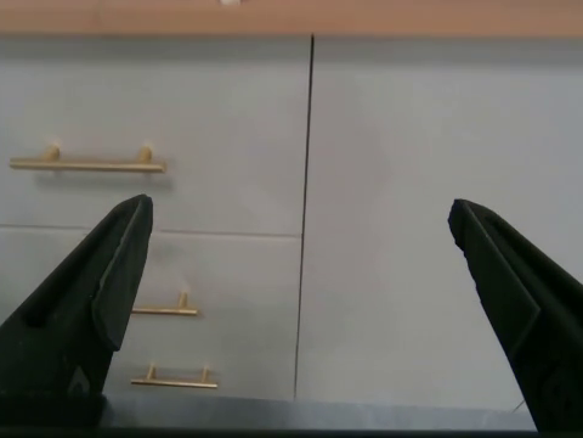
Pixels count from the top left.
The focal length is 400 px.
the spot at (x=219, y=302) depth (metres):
0.540
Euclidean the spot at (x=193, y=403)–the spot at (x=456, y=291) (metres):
0.594
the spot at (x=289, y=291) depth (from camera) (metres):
0.523
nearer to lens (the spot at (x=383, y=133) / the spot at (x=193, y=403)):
spot at (x=383, y=133)
